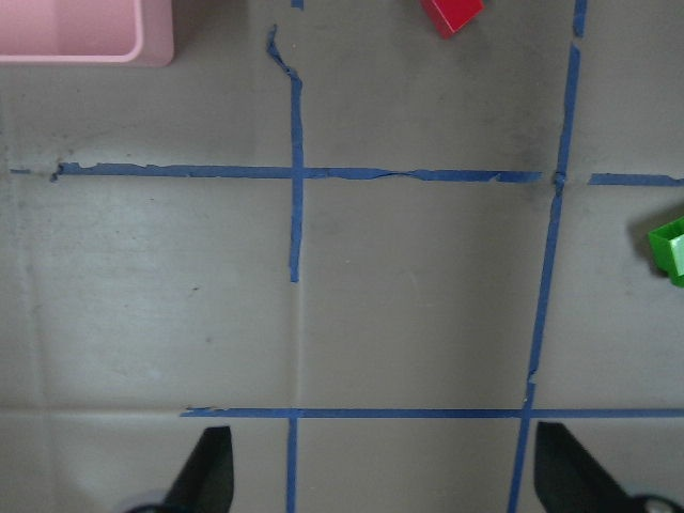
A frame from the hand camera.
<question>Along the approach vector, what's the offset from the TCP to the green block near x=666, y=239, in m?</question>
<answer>0.289 m.</answer>
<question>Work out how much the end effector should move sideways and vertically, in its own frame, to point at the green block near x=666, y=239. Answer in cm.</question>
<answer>Right by 27.4 cm, then up by 4.1 cm.</answer>
